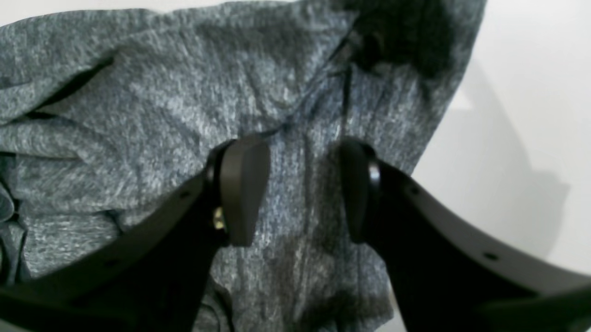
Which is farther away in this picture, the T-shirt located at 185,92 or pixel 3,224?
pixel 3,224
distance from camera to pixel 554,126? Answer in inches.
4.7 in
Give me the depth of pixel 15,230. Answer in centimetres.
15.8 cm
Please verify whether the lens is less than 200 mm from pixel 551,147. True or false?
true
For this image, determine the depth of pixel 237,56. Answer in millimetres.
118 mm
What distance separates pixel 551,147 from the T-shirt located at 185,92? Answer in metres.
0.179 m
